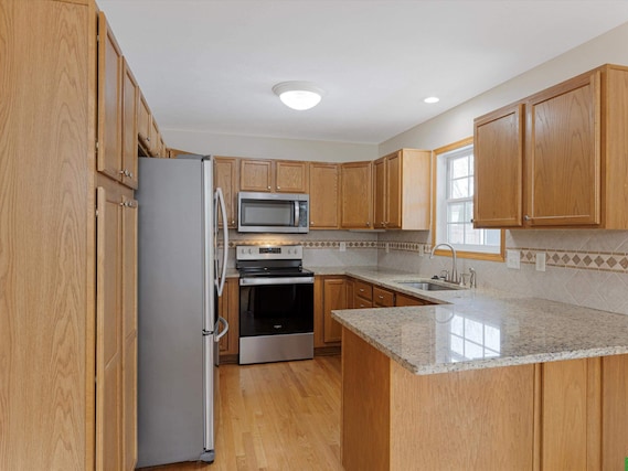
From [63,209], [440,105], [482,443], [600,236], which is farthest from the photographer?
[440,105]

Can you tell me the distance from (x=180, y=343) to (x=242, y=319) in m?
1.79

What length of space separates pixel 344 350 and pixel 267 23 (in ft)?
5.86

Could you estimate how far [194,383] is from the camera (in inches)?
90.2

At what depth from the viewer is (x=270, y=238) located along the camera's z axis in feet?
15.5

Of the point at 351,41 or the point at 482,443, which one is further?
the point at 351,41

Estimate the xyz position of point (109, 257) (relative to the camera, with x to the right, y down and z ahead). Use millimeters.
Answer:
(-764, 83, 1525)

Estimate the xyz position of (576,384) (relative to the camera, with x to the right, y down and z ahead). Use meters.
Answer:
(1.16, 0.66, 1.74)

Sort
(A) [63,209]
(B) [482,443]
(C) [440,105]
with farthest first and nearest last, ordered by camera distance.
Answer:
(C) [440,105] > (B) [482,443] > (A) [63,209]

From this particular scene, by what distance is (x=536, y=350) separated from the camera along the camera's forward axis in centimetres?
142

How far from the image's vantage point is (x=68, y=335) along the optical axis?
135cm

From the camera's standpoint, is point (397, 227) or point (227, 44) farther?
point (397, 227)

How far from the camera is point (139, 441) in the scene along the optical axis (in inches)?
87.9

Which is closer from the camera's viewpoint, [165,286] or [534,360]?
[534,360]

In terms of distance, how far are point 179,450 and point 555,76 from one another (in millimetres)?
3146

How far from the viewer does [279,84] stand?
2988mm

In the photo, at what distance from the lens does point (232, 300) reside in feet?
13.3

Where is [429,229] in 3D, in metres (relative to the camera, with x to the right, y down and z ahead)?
(1.14, -0.05, 3.90)

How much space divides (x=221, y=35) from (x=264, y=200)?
2.24 m

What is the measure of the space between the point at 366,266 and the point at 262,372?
1901 millimetres

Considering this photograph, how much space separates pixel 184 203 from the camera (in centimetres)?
224

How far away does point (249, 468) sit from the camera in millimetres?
2270

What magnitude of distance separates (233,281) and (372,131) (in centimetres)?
222
